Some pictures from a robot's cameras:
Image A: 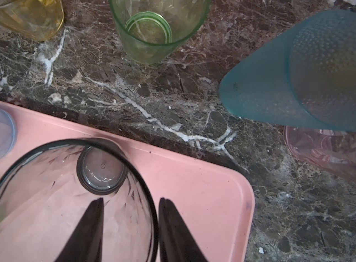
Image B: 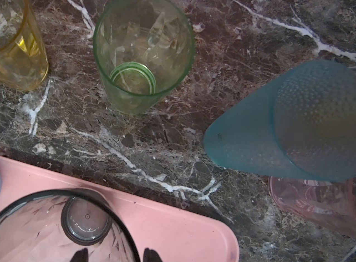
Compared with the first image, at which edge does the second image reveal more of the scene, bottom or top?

top

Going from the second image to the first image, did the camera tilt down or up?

down

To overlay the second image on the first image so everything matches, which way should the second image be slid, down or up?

up

